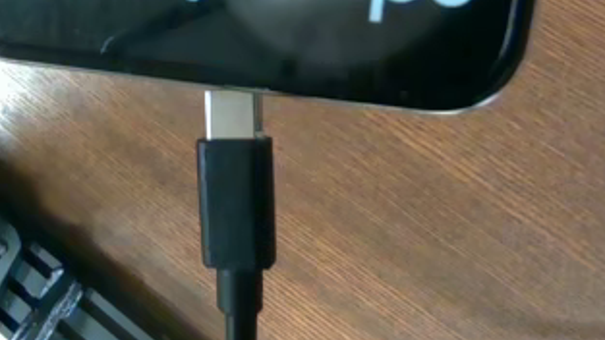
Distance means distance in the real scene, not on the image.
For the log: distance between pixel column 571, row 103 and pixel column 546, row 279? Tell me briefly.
Best guess: 7.9 centimetres.
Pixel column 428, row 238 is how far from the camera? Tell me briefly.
The depth is 30.4 centimetres.
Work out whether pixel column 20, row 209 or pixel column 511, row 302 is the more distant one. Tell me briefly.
I think pixel column 20, row 209.
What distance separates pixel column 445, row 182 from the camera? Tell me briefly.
The camera is 30.1 centimetres from pixel column 445, row 182.
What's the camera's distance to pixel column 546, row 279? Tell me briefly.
29.3 centimetres or so.
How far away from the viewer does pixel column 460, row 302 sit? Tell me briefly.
Maybe 30.2 centimetres.
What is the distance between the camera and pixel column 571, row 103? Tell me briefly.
Its depth is about 28.6 centimetres.
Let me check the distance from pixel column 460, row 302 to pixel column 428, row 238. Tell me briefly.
I'd say 3.3 centimetres.
